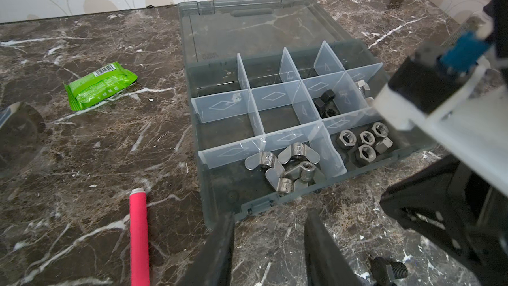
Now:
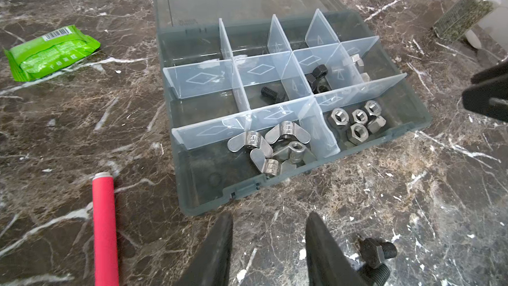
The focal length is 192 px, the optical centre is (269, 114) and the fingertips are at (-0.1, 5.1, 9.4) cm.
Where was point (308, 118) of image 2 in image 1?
[317, 139]
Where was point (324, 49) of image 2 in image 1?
[331, 76]
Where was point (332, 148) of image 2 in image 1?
[340, 168]
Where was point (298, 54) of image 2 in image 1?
[307, 82]
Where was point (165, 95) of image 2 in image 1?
[191, 120]
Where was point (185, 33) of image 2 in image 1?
[209, 66]
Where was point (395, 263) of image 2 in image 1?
[407, 284]
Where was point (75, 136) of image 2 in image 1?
[115, 156]
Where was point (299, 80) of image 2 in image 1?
[308, 105]
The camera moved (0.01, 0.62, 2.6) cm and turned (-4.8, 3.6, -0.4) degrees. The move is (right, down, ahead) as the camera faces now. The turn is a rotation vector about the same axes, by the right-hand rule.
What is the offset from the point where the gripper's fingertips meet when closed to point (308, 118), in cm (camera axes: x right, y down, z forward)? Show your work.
Same point in image 1: (317, 139)
Lens distortion: small
With the camera's turn undone = (317, 139) rotated by (4.8, -3.6, 0.4) degrees = (304, 123)
Disparity in y = 123 − 118 = 5 px, too small to triangulate
Estimated depth ≈ 22.8 cm
Right of the camera = (x − centre x) × depth / focal length = (308 − 269) × 22.8 / 192 = 4.6 cm
Down from the camera = (y − centre y) × depth / focal length = (118 − 114) × 22.8 / 192 = 0.5 cm
Offset = (right, down, depth) − fingertips = (4.6, 0.5, 22.8) − (-0.1, 5.1, 9.4) = (4.7, -4.6, 13.4) cm
Would the fingertips close on that exact spot? no
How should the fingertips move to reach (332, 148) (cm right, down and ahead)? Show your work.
Same point in image 1: (340, 168)
Lens distortion: small
With the camera's turn undone = (340, 168) rotated by (4.8, -3.6, 0.4) degrees = (325, 151)
Disparity in x = 325 − 332 = -7 px, too small to triangulate
Estimated depth ≈ 19.6 cm
Right of the camera ≈ 6.5 cm
Down from the camera ≈ 3.2 cm
Offset = (right, down, depth) − fingertips = (6.5, 3.2, 19.6) − (-0.1, 5.1, 9.4) = (6.6, -1.9, 10.2) cm
Would the fingertips close on that exact spot? no
